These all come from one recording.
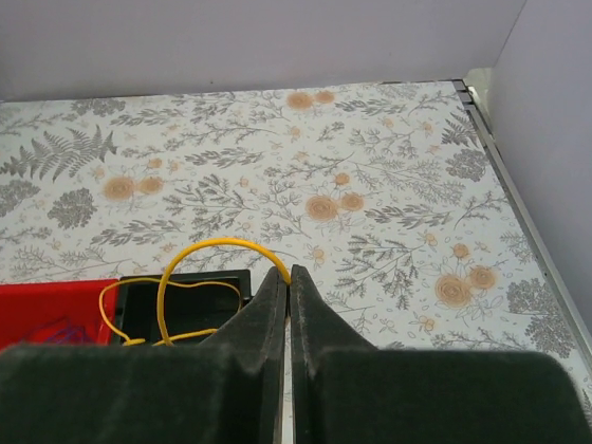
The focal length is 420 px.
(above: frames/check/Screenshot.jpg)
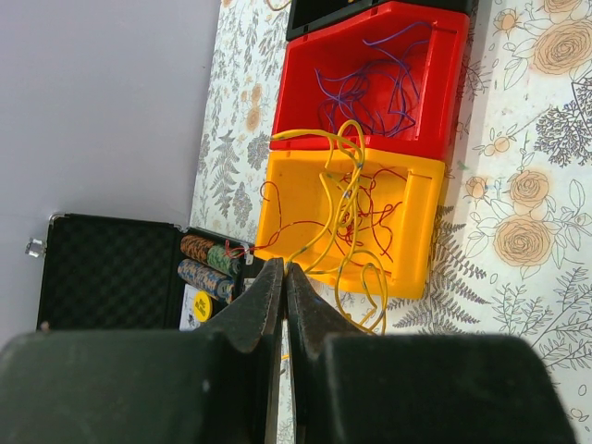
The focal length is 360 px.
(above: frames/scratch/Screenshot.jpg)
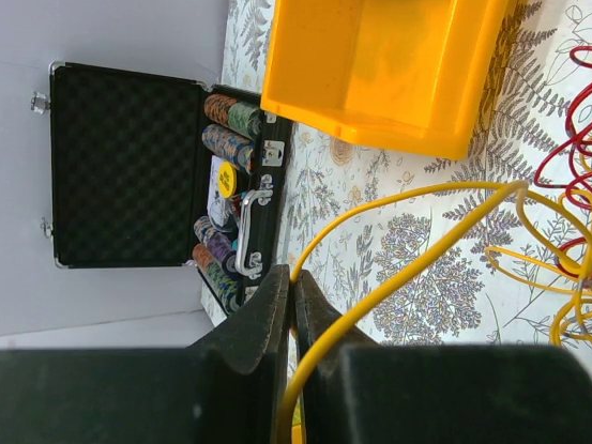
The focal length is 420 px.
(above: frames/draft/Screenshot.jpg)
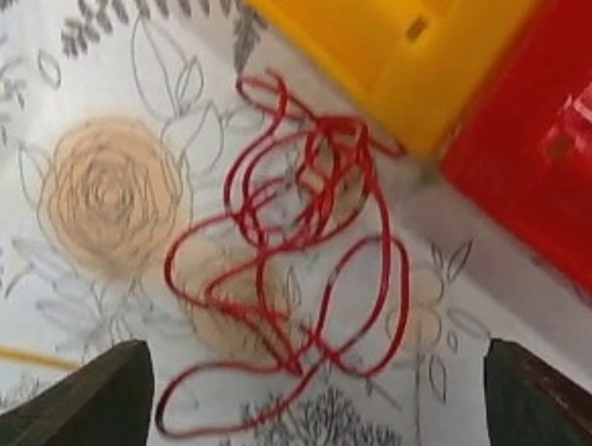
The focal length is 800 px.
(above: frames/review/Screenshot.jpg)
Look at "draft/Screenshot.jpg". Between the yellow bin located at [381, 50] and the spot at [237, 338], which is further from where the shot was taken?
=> The yellow bin located at [381, 50], I'd say.
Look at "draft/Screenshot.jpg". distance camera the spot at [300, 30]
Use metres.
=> It's 0.344 m away.
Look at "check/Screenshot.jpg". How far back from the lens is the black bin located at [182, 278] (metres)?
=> It's 0.379 m away.
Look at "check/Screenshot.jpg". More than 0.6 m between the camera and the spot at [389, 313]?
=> No
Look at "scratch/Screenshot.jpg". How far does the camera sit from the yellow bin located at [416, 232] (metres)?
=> Close to 0.307 m.
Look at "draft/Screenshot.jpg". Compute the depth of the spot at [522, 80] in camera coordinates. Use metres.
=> About 0.240 m.
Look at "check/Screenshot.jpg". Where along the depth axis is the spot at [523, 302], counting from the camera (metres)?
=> 0.461 m.
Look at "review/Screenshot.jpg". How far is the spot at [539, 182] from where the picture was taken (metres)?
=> Around 0.131 m.
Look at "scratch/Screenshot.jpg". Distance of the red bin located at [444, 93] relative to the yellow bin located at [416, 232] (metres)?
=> It's about 0.118 m.
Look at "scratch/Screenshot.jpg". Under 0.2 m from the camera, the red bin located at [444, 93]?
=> No
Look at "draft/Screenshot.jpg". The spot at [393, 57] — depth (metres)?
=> The depth is 0.329 m.
